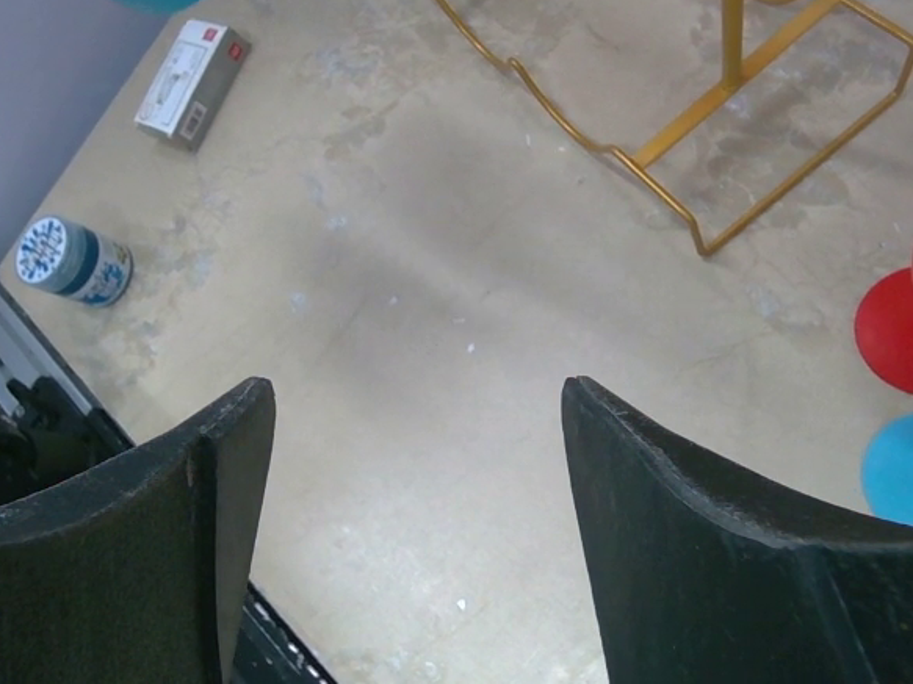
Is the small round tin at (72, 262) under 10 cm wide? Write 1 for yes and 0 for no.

1

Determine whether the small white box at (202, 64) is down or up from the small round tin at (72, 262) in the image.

up

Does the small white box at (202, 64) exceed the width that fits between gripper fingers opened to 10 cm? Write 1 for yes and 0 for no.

0

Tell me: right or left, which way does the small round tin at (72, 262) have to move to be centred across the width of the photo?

right

